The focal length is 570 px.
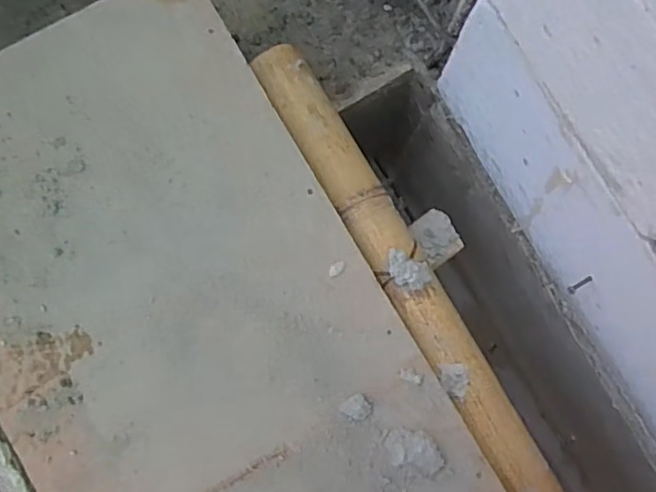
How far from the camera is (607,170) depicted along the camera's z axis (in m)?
0.440

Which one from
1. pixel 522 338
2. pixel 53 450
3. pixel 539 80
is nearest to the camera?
pixel 539 80

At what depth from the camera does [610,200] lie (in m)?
0.455

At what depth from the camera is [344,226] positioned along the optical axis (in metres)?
0.579

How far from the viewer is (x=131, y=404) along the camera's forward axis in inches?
21.55

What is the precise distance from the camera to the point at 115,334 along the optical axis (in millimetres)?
550

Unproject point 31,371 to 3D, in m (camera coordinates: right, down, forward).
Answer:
(-0.284, 0.120, 0.544)

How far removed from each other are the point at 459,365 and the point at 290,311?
17.5cm

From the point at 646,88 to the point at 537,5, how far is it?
0.104 meters

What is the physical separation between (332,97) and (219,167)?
179mm

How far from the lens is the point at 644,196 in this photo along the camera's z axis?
417 mm

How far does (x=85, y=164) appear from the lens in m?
0.568

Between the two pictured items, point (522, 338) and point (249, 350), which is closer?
point (249, 350)

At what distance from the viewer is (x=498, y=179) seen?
0.631 metres

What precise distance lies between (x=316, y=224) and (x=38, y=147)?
28.4 centimetres

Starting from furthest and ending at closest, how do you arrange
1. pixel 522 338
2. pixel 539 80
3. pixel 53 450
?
pixel 522 338 → pixel 53 450 → pixel 539 80

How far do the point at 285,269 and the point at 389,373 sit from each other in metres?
0.143

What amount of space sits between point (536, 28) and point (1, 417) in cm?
57.8

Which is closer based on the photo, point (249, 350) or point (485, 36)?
point (485, 36)

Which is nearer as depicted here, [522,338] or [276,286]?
[276,286]

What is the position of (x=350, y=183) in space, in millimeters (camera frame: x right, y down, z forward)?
(23, -64, 597)

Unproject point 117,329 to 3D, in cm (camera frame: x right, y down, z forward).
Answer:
(-20.4, 8.1, 55.1)

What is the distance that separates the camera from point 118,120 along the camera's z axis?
1.899 ft
